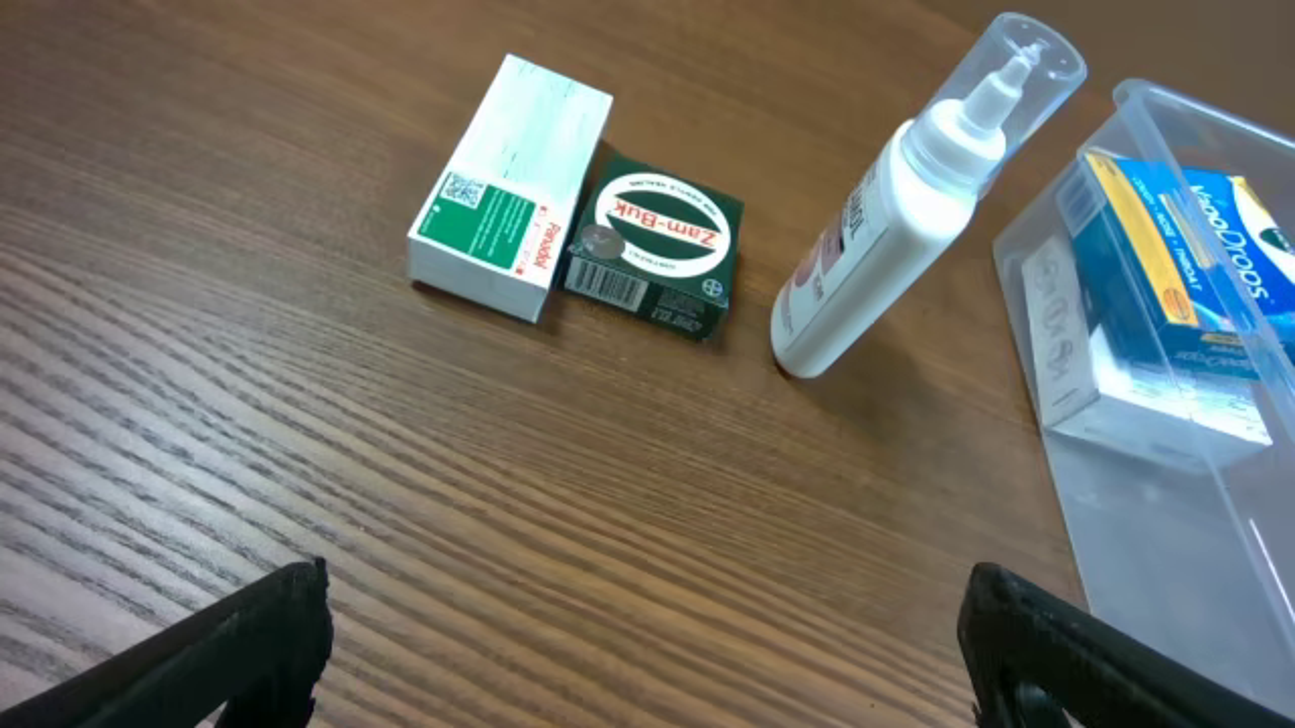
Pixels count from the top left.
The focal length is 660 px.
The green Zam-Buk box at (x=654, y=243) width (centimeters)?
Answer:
~6.3 cm
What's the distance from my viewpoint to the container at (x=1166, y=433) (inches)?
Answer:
~9.3 in
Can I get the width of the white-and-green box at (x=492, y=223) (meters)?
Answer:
~0.049 m
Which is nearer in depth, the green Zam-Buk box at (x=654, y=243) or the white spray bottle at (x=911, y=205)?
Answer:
the white spray bottle
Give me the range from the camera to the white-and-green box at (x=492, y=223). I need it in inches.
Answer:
~9.3 in
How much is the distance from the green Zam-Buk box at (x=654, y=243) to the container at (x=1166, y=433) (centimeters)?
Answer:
~20.1 cm
